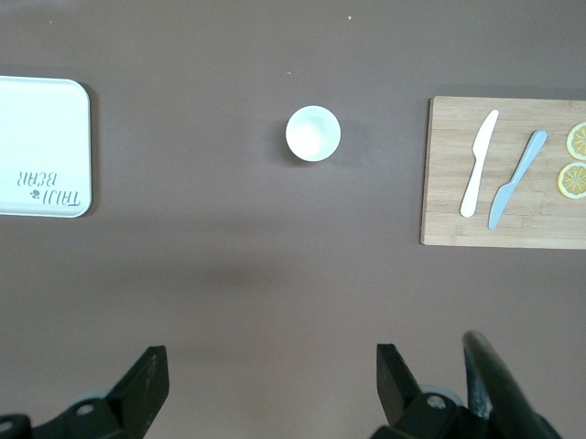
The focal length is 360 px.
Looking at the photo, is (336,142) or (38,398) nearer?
(336,142)

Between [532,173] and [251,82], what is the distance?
477 mm

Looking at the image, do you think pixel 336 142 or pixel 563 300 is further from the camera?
pixel 563 300

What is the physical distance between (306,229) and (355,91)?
0.23m

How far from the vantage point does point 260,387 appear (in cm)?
62.5

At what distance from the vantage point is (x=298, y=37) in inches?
21.89

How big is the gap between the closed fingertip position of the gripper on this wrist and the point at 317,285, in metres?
0.45

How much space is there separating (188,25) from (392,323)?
59.4cm

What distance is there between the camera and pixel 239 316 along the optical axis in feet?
2.00

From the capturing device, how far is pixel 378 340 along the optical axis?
0.61 m

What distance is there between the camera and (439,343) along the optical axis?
0.61m

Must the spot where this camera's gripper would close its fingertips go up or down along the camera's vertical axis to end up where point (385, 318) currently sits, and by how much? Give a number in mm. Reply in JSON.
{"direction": "down", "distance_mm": 109}

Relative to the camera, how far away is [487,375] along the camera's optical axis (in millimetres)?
98

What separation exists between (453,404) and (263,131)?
1.707 feet

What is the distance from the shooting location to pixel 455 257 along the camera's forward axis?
23.49 inches

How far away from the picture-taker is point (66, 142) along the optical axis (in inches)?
22.52

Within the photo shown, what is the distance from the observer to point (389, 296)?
0.60m

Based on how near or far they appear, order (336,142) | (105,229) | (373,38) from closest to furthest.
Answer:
(336,142) < (373,38) < (105,229)

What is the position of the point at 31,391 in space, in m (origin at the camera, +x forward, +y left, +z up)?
(0.627, 0.470, -0.305)

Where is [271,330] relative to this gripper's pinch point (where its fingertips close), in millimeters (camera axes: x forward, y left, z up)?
(449, 30, -130)

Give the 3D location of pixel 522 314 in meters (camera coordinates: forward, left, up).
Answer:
(0.608, -0.393, -0.162)

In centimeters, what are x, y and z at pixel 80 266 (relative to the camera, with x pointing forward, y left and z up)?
(60.0, 36.7, -7.8)

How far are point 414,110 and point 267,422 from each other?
0.60 meters

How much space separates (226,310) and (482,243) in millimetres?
443

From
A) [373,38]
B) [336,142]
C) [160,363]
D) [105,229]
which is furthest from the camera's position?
[105,229]

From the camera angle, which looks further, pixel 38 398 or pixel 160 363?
pixel 38 398

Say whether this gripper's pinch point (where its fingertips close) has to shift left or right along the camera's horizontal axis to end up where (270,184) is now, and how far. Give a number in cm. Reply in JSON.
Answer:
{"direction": "left", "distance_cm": 3.0}
